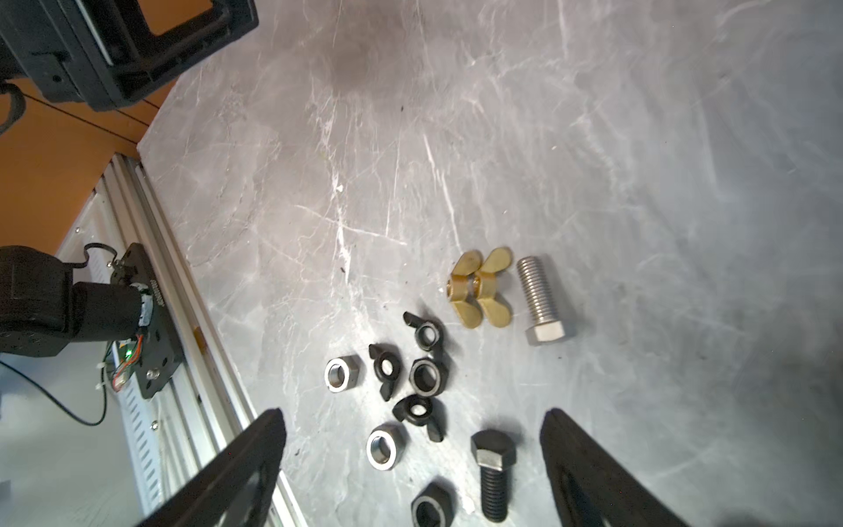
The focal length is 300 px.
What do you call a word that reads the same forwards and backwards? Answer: A palindrome
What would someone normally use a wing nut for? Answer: A wing nut is used to fasten something onto a bolt so it can be tightened or loosened by hand.
Should the end effector go left or right so it's aligned with the black screw located at (493,470)? Answer: right
Euclidean distance, fingertips → the silver screw located at (543,297), in mm? Answer: 118
Homework: given the wrist camera view, must the robot's hand move up or down to point directly at the black screw located at (493,470)? Answer: down
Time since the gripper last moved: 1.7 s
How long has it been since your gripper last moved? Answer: My gripper last moved 1.7 seconds ago.
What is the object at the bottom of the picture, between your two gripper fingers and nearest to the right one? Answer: It is a black hex-head bolt.
How far forward until the jaws are level with the black screw located at (493,470), in mm? Answer: 38
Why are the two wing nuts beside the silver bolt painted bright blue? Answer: They aren't blue; the two wing nuts beside the silver bolt are a brassy gold colour.
